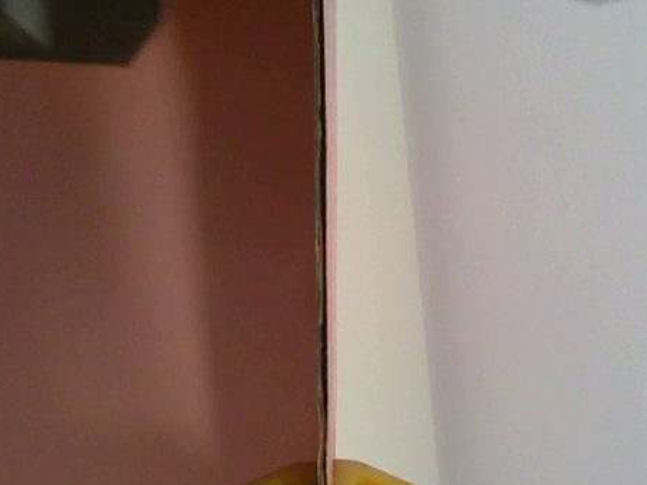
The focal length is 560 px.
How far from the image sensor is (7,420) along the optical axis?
0.439 feet

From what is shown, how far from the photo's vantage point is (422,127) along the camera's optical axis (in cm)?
54.3

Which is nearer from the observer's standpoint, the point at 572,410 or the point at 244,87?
the point at 244,87

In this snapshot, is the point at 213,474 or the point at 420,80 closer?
the point at 213,474

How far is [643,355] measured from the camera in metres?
0.511

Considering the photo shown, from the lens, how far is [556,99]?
49.6 centimetres

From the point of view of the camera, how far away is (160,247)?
0.465 feet

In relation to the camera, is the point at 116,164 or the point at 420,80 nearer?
the point at 116,164

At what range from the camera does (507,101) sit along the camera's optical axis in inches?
20.24

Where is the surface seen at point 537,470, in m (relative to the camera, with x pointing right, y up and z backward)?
(0.229, -0.243, -0.583)

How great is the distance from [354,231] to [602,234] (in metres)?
0.260

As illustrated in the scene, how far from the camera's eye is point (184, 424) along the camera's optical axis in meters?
0.136

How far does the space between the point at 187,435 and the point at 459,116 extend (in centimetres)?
46.3

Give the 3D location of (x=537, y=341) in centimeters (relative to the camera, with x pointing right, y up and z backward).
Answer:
(21.3, -9.9, -55.2)

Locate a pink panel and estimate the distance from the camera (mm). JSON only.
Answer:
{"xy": [100, 260], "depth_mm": 140}

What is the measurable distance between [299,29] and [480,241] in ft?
1.456

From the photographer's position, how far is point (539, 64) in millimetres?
495

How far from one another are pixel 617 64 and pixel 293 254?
0.439m

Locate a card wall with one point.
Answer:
[323, 217]
